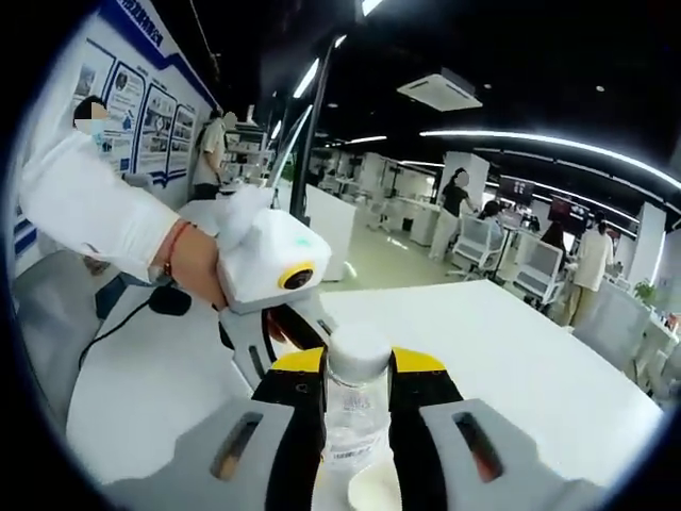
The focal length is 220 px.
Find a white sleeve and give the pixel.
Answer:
(89, 219)

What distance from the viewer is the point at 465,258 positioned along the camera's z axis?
2490mm

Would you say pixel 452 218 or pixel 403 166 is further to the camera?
pixel 403 166

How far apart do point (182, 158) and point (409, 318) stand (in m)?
4.129

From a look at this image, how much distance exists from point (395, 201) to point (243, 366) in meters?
4.874

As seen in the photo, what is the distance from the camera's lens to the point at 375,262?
2.914m

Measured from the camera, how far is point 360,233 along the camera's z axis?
412.1cm

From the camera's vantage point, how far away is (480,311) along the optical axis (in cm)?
54.4

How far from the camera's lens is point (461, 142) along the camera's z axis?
4.752 m

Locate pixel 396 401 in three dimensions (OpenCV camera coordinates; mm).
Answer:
(15, 54, 64)

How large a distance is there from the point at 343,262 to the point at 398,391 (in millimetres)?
2015

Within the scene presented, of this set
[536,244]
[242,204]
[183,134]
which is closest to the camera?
[242,204]

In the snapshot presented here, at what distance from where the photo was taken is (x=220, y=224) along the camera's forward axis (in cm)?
12.5

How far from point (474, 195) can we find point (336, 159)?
3.433 meters

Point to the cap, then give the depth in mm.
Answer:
[356, 349], 99 mm

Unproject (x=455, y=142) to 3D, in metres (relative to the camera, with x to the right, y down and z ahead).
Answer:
(2.604, -2.670, 4.814)

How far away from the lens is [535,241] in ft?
5.677

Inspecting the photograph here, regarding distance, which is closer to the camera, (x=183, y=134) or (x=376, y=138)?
(x=183, y=134)

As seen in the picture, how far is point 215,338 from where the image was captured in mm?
296
